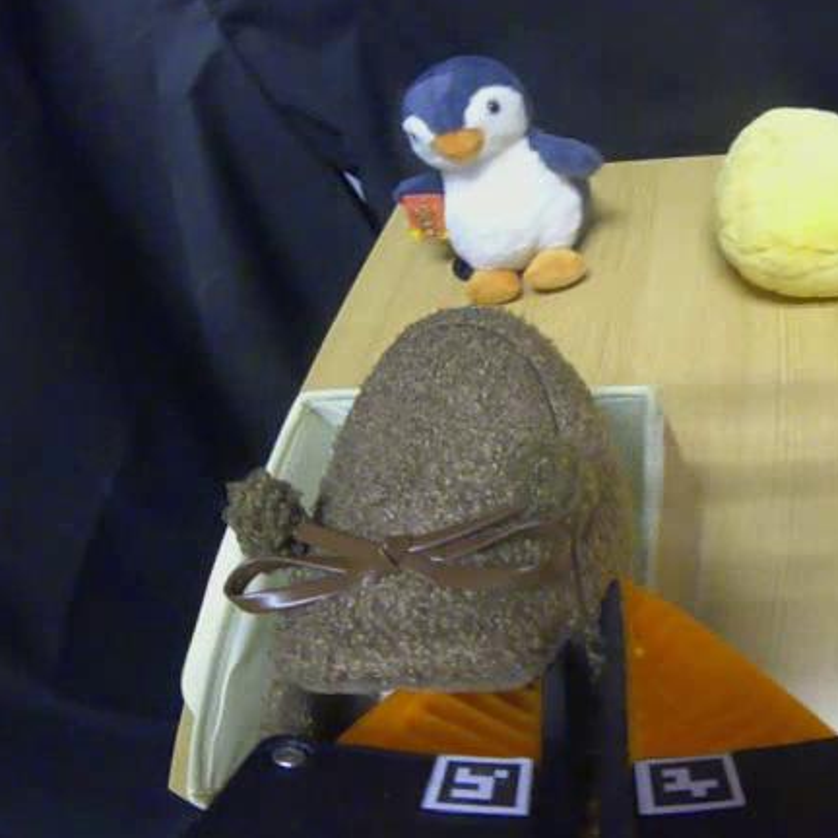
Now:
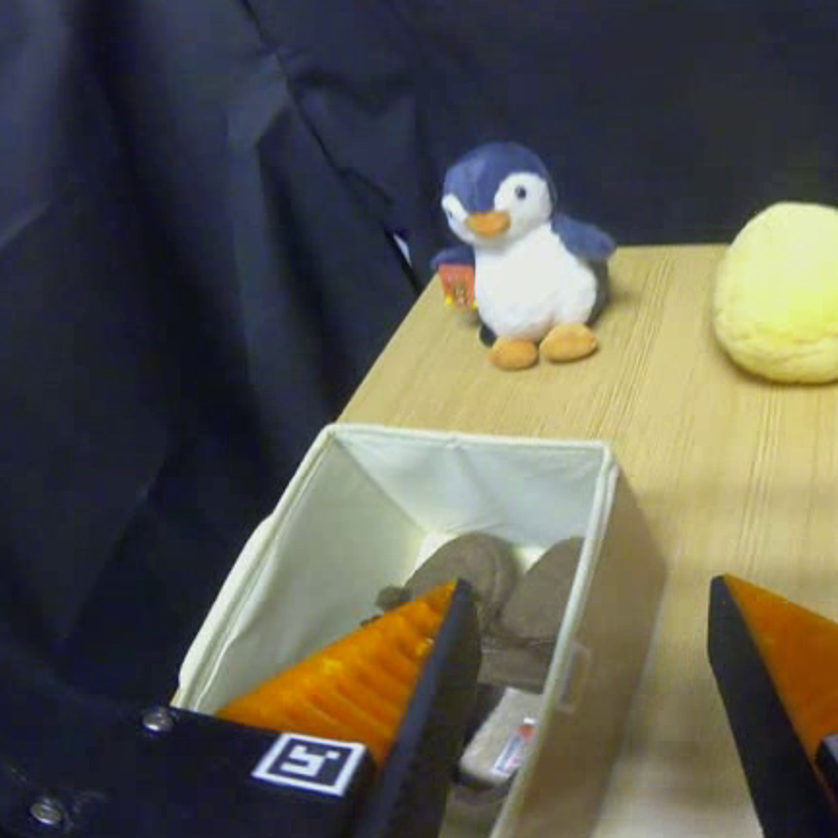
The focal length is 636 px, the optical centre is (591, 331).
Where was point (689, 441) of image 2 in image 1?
[703, 368]
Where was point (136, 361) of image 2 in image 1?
[84, 339]
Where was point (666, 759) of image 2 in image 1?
hidden
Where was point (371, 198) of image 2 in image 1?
[318, 136]
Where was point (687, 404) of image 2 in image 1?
[695, 328]
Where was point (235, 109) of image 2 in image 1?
[164, 58]
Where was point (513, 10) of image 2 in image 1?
out of view
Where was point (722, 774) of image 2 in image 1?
hidden
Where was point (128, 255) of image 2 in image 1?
[64, 224]
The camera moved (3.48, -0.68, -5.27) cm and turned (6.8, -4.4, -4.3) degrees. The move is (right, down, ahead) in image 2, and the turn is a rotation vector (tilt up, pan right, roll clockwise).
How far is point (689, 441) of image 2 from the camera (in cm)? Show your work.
Same point in image 1: (703, 368)
Lens distortion: too large to triangulate
Depth ≈ 49.1 cm
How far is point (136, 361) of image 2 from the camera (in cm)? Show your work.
Same point in image 1: (84, 339)
Lens distortion: too large to triangulate
Depth ≈ 67.2 cm
